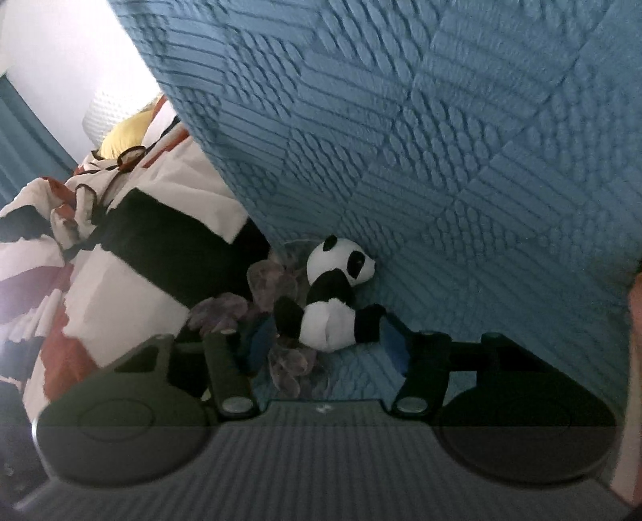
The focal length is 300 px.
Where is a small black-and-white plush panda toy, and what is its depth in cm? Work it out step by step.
Location: (326, 326)
Endpoints: (308, 346), (371, 258)
Size in pixels = √((371 - 308)² + (346 - 258)²) = 108 px
True size ≈ 8.8 cm
Depth = focal length · true size / size in pixels = 300 · 8.8 / 108 = 24.4 cm
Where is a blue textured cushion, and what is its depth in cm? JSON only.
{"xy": [469, 140], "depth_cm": 13.2}
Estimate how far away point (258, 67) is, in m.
0.151
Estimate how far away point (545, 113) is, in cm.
9.8
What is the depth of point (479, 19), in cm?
8.3
